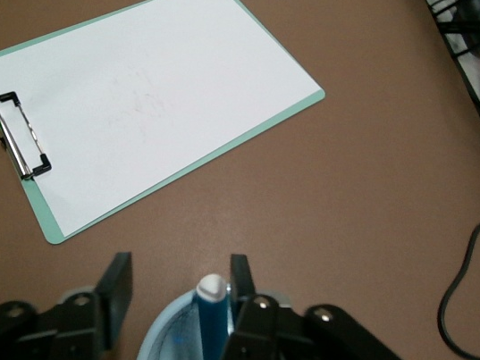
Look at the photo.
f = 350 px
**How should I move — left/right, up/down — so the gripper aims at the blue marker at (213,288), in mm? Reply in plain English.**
The lateral and vertical move bringing the gripper in line with the blue marker at (213,288) is 14 millimetres to the right and 7 millimetres down.

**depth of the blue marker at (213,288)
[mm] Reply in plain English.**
The scene depth at the blue marker at (213,288) is 164 millimetres.

